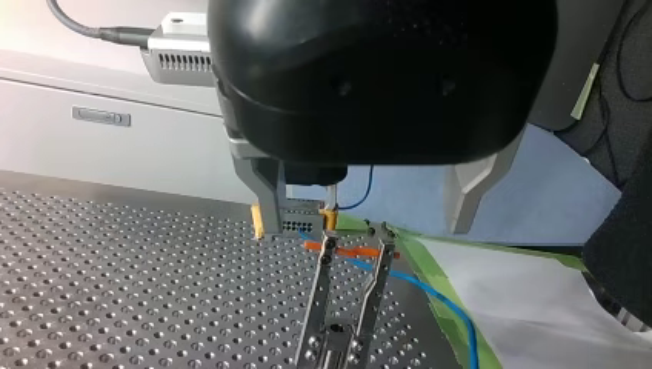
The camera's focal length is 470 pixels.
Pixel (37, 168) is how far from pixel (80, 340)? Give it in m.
approximately 0.837 m
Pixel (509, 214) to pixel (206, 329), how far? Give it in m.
approximately 0.611 m
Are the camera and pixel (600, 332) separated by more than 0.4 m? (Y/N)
Y
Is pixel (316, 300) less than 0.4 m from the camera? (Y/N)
Y
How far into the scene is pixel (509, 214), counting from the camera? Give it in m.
approximately 0.823 m
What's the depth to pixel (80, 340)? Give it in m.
approximately 0.343 m
